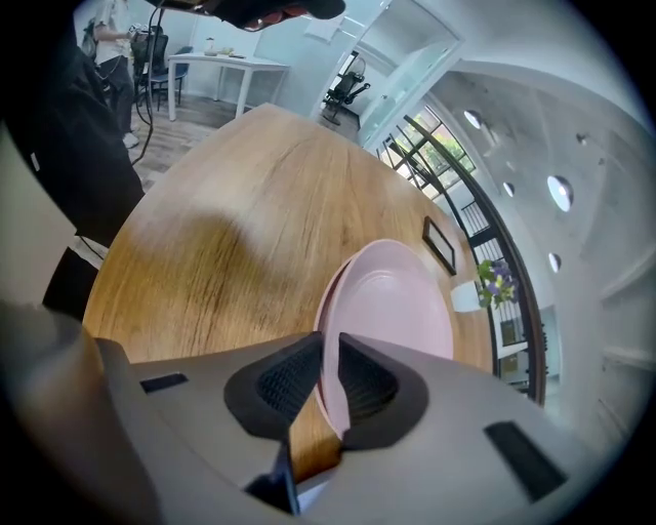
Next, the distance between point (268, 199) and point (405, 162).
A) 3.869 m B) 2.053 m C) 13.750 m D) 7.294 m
B) 2.053 m
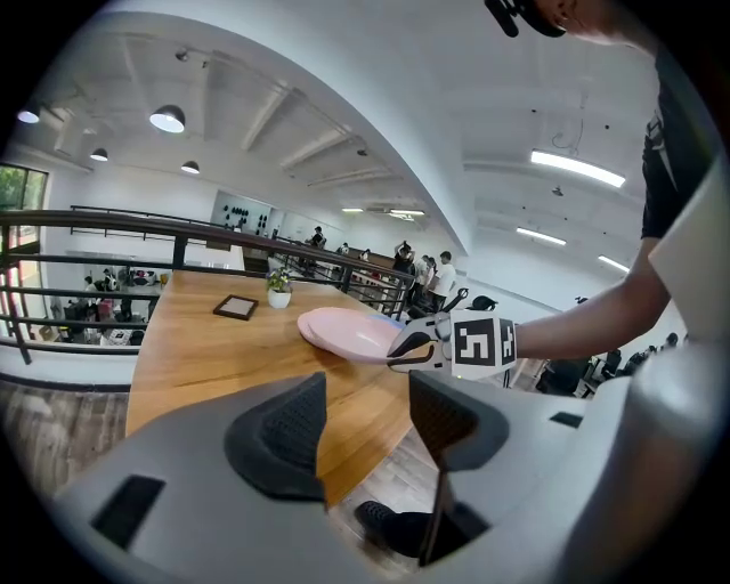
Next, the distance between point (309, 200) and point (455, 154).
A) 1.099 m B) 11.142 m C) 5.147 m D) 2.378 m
C) 5.147 m
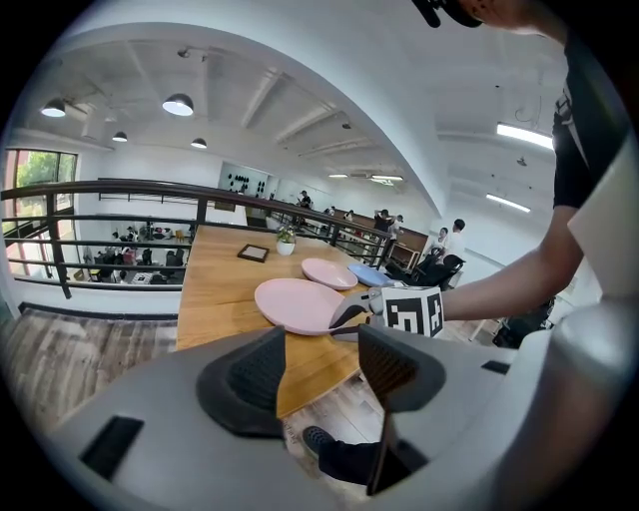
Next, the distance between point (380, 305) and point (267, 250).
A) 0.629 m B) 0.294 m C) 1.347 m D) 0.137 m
A) 0.629 m
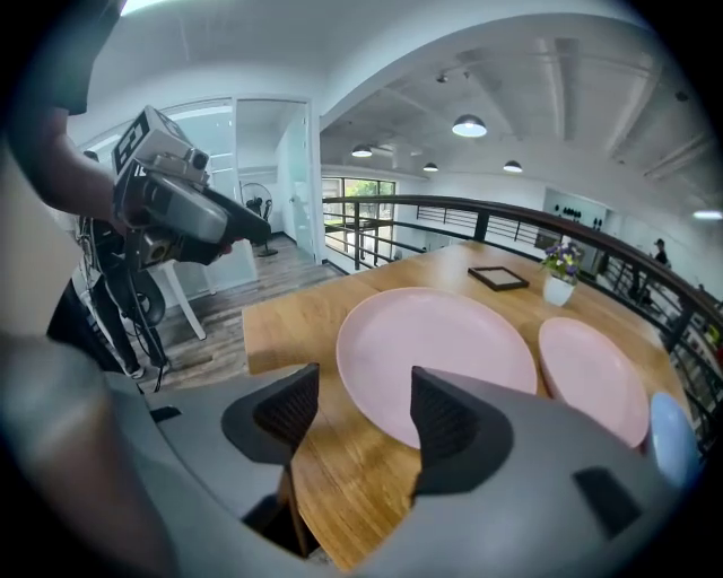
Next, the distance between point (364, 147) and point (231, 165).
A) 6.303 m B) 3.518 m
B) 3.518 m
